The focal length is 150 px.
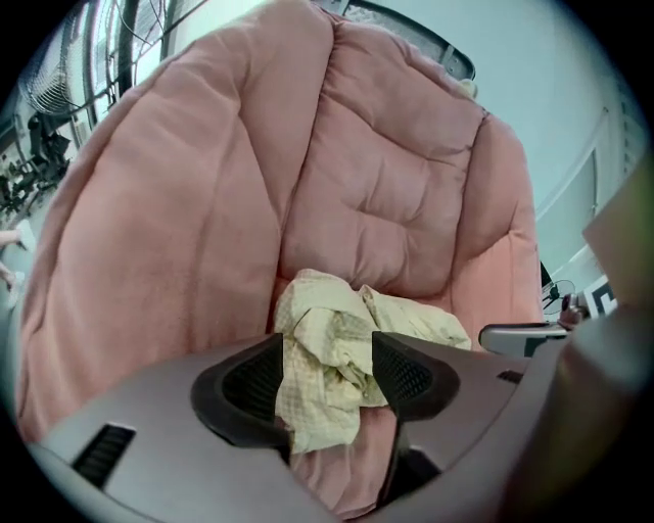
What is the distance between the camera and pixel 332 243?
23.8 centimetres

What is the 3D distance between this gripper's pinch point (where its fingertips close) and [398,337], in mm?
48

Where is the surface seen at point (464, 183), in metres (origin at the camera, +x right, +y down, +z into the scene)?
(0.305, -0.172, 0.256)

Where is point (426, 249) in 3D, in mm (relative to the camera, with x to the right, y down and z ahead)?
(197, -21, 277)

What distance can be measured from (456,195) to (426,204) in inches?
3.30

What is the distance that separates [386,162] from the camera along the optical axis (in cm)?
22.8

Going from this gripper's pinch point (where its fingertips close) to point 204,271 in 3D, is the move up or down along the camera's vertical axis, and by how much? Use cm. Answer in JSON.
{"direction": "up", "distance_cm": 4.7}

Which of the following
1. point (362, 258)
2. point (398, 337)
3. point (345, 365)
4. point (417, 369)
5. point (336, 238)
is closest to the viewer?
point (417, 369)

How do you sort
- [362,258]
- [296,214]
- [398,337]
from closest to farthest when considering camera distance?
[398,337], [296,214], [362,258]

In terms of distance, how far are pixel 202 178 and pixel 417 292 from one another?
0.37 meters

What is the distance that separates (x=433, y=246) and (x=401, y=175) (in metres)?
0.15

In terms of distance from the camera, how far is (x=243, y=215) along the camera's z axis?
0.385 ft

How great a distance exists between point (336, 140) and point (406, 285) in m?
0.28

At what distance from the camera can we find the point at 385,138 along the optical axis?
215mm

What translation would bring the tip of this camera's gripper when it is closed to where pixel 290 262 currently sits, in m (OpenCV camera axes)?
(-0.062, -0.051, 0.111)

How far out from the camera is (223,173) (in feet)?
0.31

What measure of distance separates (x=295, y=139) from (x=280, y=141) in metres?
0.03

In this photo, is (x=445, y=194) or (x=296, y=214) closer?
(x=296, y=214)

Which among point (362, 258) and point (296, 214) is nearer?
point (296, 214)

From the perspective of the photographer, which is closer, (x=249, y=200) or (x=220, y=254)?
(x=220, y=254)

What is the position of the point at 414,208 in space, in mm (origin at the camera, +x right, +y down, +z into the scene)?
(165, -99, 265)

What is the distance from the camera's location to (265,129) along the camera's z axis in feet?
0.40

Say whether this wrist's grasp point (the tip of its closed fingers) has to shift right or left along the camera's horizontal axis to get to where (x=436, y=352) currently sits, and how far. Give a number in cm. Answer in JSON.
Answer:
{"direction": "right", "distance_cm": 3.8}

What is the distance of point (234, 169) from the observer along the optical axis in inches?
4.13

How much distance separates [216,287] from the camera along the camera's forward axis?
0.09m

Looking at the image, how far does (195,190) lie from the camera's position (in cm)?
7.6
